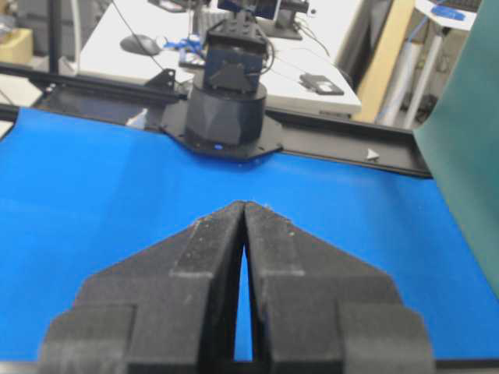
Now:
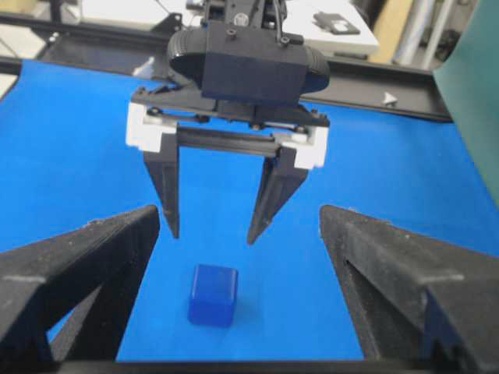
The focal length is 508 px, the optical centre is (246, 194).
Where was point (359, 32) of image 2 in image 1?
[342, 93]
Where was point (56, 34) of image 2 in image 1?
[53, 85]
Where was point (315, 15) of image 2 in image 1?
[301, 77]
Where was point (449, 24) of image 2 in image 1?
[428, 90]
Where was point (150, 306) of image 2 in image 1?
hidden
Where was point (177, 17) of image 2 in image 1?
[170, 73]
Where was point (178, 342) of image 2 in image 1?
out of view
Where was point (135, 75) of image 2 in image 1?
[128, 125]
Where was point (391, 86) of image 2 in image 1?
[373, 143]
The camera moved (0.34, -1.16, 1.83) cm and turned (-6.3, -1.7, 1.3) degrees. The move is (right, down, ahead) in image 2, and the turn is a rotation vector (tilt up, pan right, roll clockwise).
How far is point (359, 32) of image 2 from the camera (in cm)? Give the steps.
Match in image 1: (342, 93)
Lens distortion: small
Without the rotation = (342, 93) rotated by (6.3, 1.7, -1.3) degrees = (358, 30)
Disparity in y = 30 − 32 = -2 px, too small to triangulate
Estimated depth ≈ 116.0 cm
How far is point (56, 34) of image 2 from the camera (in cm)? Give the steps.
Match in image 1: (53, 85)
Lens distortion: small
Without the rotation = (53, 85) rotated by (6.3, 1.7, -1.3) degrees = (62, 31)
Disparity in x = 62 − 56 = 6 px, too small to triangulate
Estimated depth ≈ 86.7 cm
